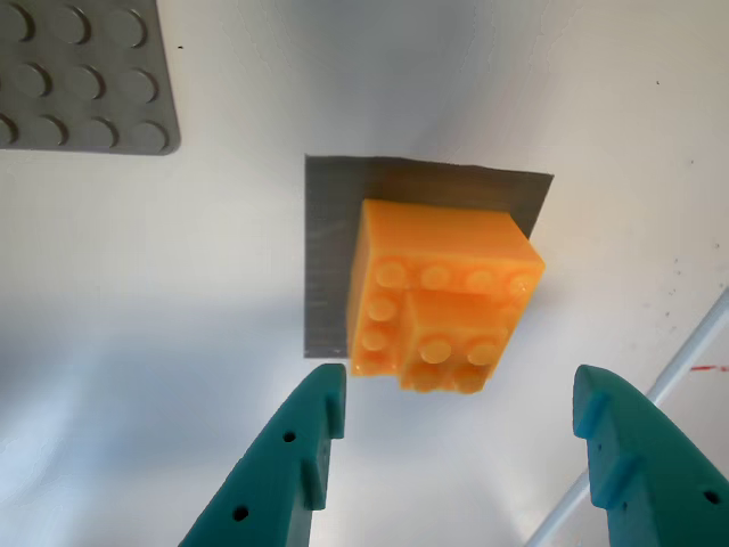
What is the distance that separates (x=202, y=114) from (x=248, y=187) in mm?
13

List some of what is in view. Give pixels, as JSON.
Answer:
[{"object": "orange Lego brick", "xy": [439, 296]}]

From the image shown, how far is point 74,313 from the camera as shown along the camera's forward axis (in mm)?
77

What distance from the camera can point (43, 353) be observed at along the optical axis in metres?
0.08

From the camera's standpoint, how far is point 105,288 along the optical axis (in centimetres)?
7.5

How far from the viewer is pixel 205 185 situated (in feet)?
0.21

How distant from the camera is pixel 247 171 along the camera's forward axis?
65 millimetres

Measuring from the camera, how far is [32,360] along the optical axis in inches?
3.27

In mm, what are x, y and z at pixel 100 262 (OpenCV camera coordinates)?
(-47, -2, 71)

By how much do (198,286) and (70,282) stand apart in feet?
0.07

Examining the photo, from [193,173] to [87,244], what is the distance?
2.4 cm

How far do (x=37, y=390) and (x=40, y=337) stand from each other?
1.8cm

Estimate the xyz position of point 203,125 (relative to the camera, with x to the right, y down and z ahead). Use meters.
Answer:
(-0.024, -0.022, 0.060)

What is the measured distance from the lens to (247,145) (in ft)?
0.20

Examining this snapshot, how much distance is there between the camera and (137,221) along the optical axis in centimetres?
6.7
